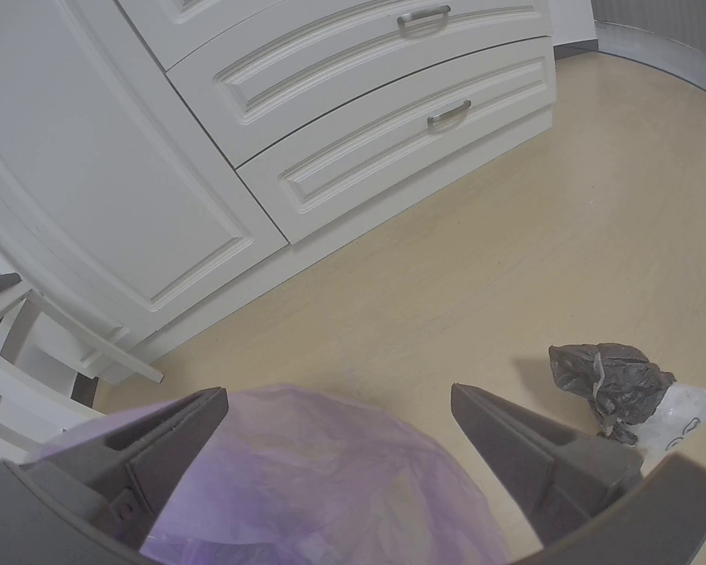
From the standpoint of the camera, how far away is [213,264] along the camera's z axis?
43.8 cm

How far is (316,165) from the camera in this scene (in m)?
0.39

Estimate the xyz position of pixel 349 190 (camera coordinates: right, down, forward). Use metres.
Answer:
(-0.005, -0.171, 0.436)

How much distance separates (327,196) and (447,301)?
27.6 cm

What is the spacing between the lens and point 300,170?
0.38 metres

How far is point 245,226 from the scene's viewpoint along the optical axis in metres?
0.41

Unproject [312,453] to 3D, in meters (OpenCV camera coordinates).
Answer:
(-0.053, 0.241, 0.301)

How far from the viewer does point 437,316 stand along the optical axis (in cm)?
36.2

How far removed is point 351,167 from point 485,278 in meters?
0.29

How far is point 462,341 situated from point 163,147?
0.52m

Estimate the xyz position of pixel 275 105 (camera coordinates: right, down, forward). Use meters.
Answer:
(-0.111, -0.261, 0.295)

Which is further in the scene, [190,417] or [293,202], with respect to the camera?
[293,202]

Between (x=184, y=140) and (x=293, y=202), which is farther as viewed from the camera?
(x=293, y=202)

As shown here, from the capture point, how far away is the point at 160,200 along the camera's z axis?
0.32m

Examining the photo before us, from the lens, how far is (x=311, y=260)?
0.53m

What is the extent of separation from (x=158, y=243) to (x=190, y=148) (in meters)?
0.19

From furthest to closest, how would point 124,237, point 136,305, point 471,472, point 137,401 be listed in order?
1. point 137,401
2. point 136,305
3. point 124,237
4. point 471,472

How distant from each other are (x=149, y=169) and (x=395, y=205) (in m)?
0.47

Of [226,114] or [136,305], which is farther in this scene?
[136,305]

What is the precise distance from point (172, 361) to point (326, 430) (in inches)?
19.14

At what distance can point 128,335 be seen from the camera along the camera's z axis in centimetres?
44.9

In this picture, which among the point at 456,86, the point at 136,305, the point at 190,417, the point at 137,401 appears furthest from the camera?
the point at 137,401

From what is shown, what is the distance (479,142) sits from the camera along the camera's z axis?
47.1 cm
